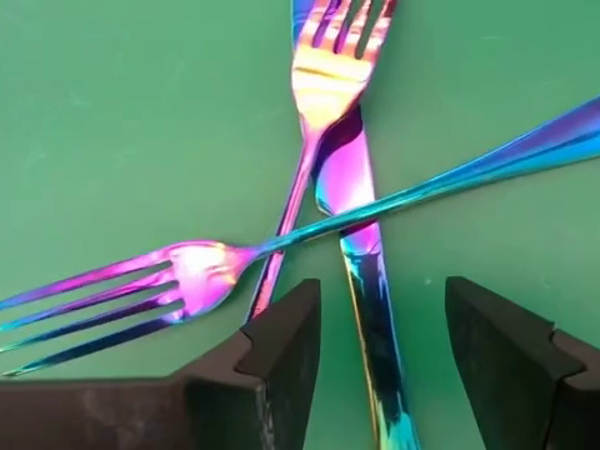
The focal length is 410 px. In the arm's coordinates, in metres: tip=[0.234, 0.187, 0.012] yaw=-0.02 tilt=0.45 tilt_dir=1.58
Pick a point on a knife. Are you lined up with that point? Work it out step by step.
Knife: pixel (361, 238)
Spot straight below the gripper: (378, 295)
Error right in the picture ≈ -0.005 m
Error up in the picture ≈ 0.019 m
Picture right, in the arm's axes = (cos(yaw), sin(yaw)) = (cos(-0.02), sin(-0.02)) = (1.000, -0.020)
Picture up, in the arm's axes = (-sin(yaw), cos(yaw)) = (0.020, 1.000)
Move = error right × picture right + error up × picture up = -0.005 × (1.000, -0.020) + 0.019 × (0.020, 1.000) = (-0.005, 0.019) m
Target = tip + move = (0.234, 0.187) + (-0.005, 0.019) = (0.229, 0.206) m
Distance to move = √((-0.005)² + 0.019²) = 0.01965 m
Lined up (within 0.02 m)? 0.01965 < 0.02, so yes
